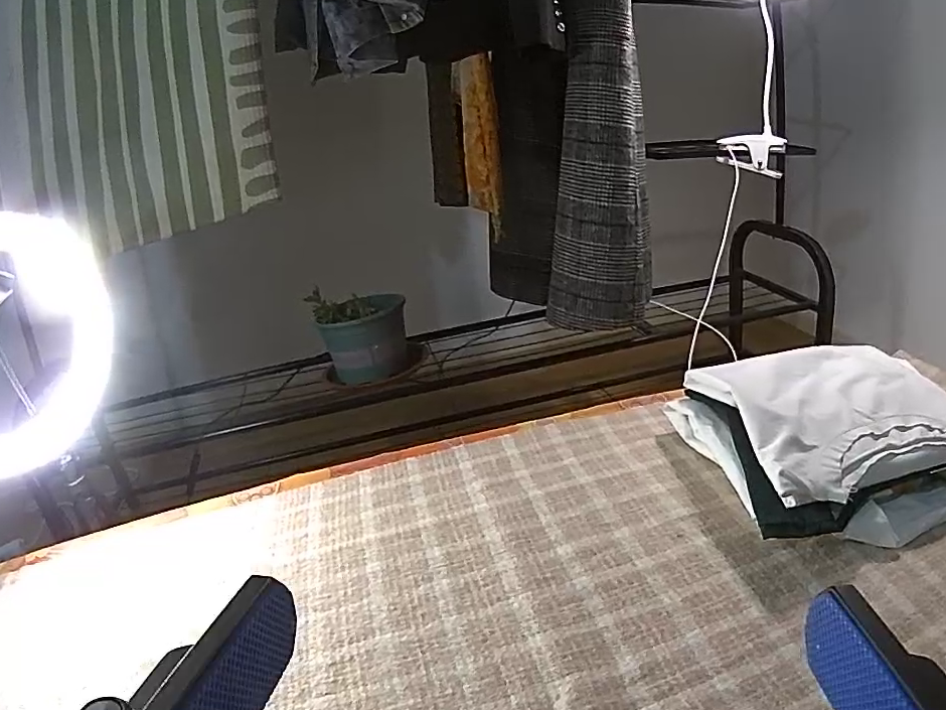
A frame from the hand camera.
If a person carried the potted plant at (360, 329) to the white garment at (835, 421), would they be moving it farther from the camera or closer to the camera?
closer

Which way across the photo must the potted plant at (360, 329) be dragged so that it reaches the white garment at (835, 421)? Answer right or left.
right

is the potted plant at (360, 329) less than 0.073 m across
no

